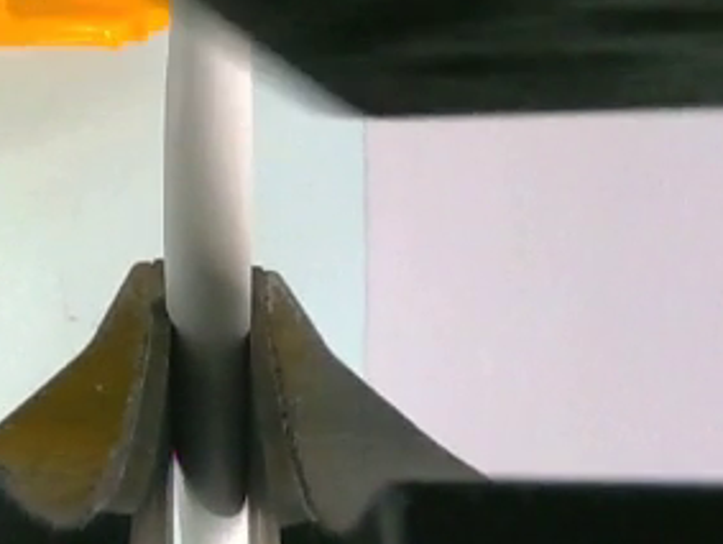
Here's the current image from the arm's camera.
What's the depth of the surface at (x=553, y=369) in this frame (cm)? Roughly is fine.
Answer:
roughly 73 cm
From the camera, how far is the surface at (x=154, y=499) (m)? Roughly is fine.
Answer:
roughly 0.09 m
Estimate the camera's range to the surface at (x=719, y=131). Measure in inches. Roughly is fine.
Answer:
roughly 24 in
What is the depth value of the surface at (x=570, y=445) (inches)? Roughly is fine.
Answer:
roughly 29 in
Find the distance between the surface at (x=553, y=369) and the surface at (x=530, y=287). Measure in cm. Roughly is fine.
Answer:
roughly 6 cm
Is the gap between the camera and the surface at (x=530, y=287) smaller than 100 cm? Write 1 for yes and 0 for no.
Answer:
1
